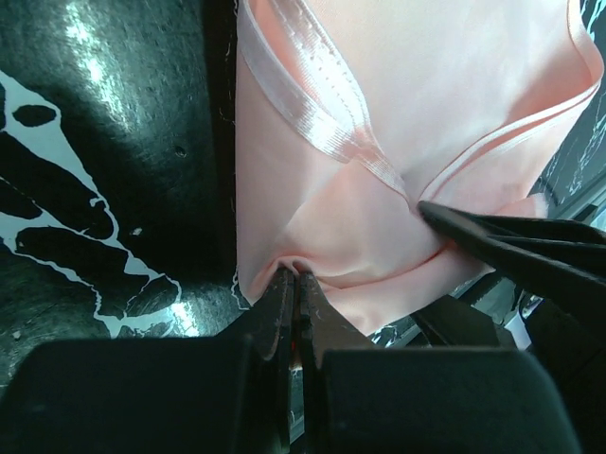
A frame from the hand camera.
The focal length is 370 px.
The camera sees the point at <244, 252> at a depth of 13 centimetres.
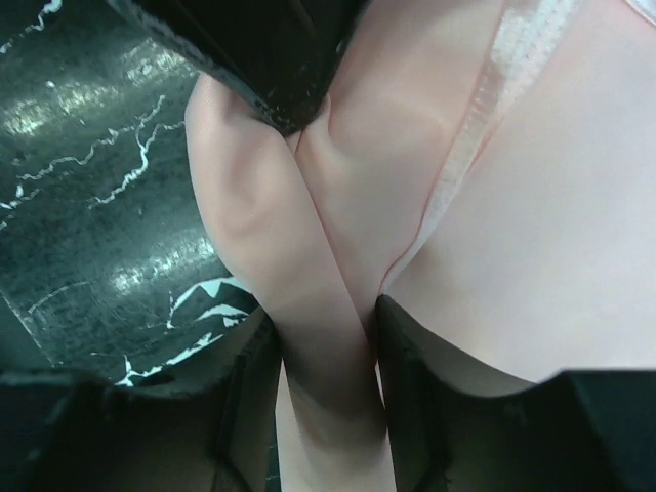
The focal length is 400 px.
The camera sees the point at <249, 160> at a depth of 12 centimetres.
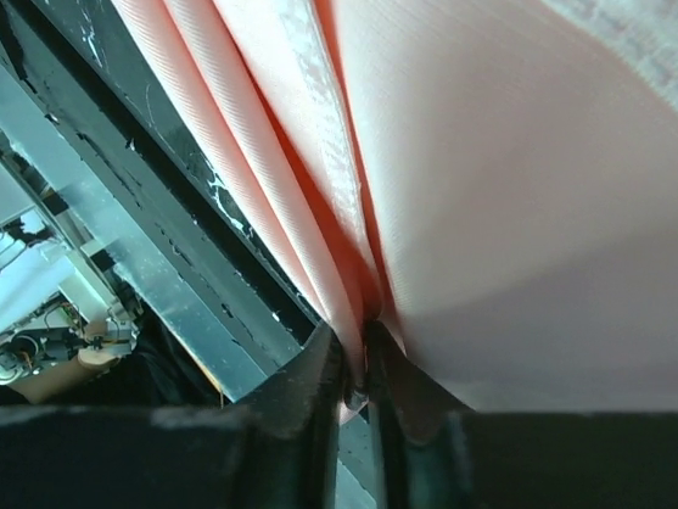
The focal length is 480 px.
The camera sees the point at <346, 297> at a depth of 11 centimetres.
